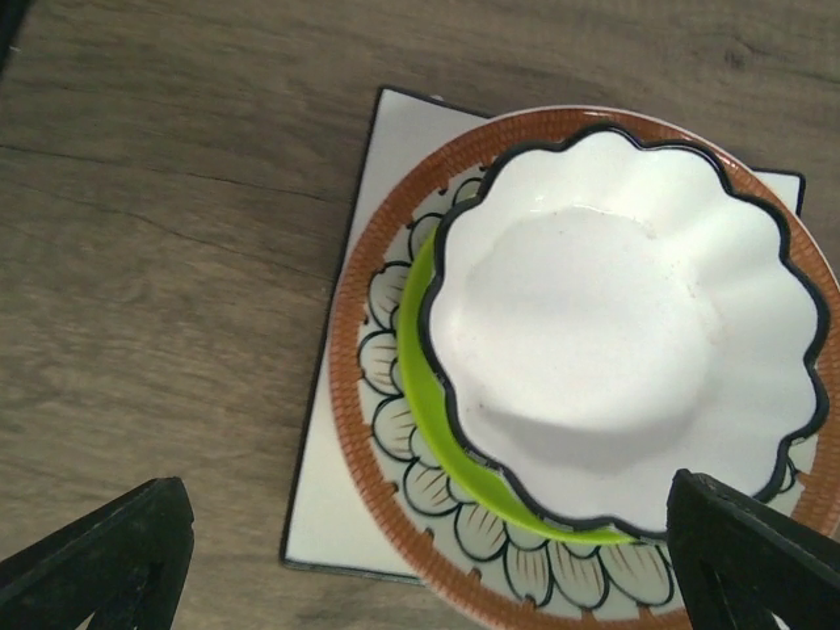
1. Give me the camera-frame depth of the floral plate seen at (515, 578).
184 millimeters
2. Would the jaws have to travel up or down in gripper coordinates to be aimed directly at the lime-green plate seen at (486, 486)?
down
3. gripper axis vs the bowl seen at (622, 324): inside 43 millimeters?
no
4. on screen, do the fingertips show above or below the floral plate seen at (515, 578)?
above
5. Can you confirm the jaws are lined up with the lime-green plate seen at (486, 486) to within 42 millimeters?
no
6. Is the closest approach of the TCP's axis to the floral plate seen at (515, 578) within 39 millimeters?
no
